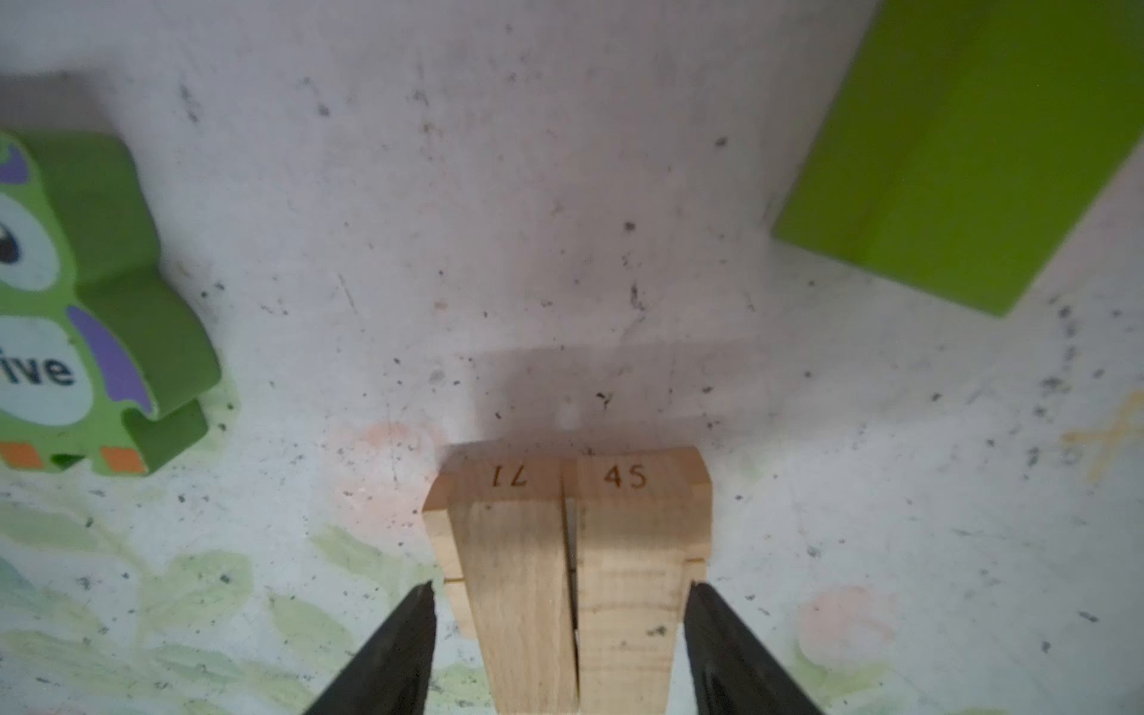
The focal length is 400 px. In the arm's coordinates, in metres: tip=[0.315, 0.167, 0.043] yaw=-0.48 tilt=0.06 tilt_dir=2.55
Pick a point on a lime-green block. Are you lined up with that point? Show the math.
Lime-green block: pixel (983, 125)
Going straight down, the gripper lands at: (556, 601)
Gap right in the image: about 0.058 m
Gap up in the image: about 0.092 m
Image right, in the arm's axes = (cos(yaw), sin(yaw)) = (cos(-0.48), sin(-0.48)) = (0.887, -0.462)
Image up, in the arm's axes = (-sin(yaw), cos(yaw)) = (0.462, 0.887)
Move = gap right * image right + gap up * image up = 0.058 * (0.887, -0.462) + 0.092 * (0.462, 0.887) = (0.094, 0.055) m
New position = tip + move = (0.315, 0.167) + (0.094, 0.055) = (0.409, 0.222) m
Distance to move = sqrt(0.094^2 + 0.055^2) = 0.109 m
Lined up (within 0.02 m)? 0.109 >= 0.02, so no
